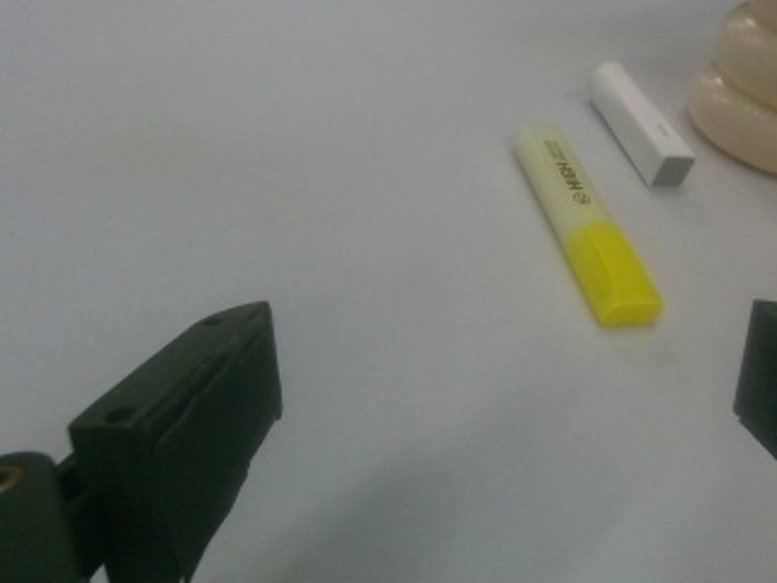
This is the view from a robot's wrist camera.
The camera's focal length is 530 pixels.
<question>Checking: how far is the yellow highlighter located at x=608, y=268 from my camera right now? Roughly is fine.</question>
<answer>19 centimeters</answer>
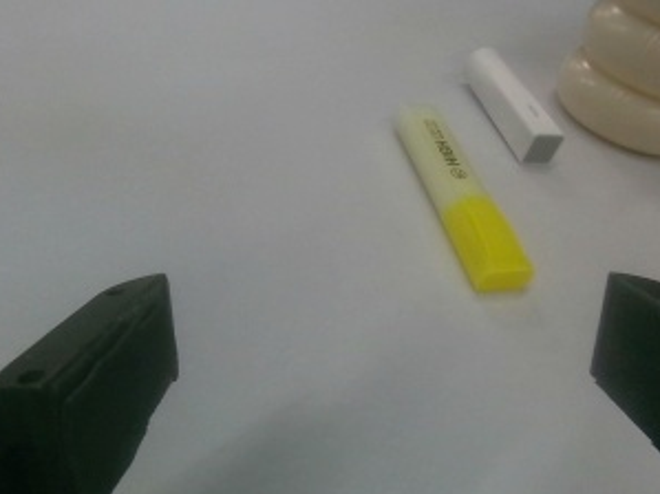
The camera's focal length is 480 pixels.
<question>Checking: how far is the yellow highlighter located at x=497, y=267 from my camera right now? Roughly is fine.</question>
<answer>18 centimeters</answer>
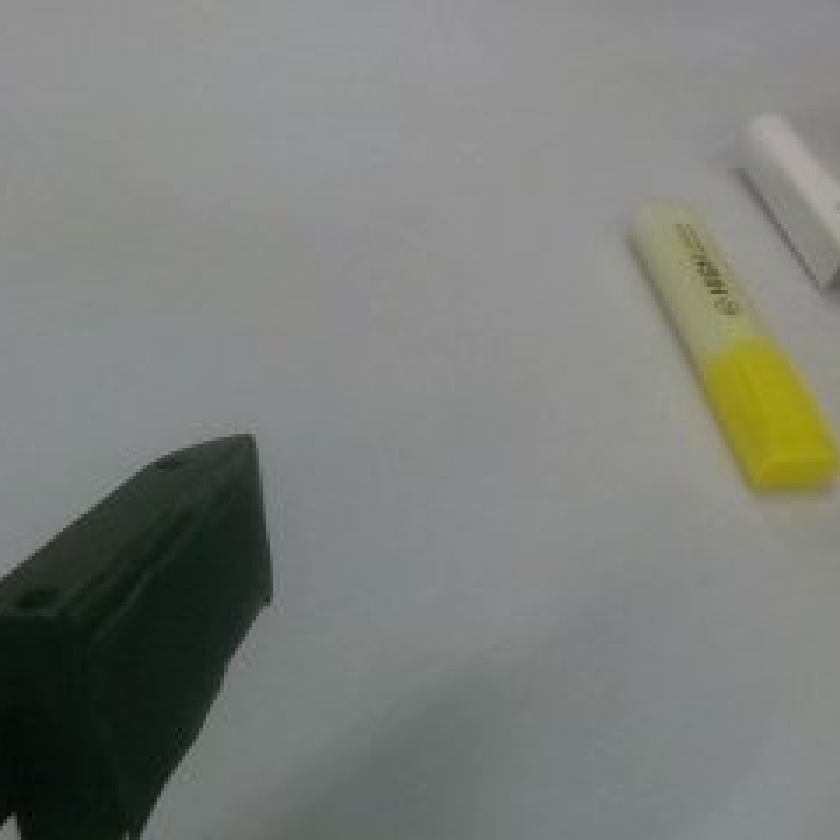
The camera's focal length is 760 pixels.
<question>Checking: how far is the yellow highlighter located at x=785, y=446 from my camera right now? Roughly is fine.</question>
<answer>19 centimeters</answer>
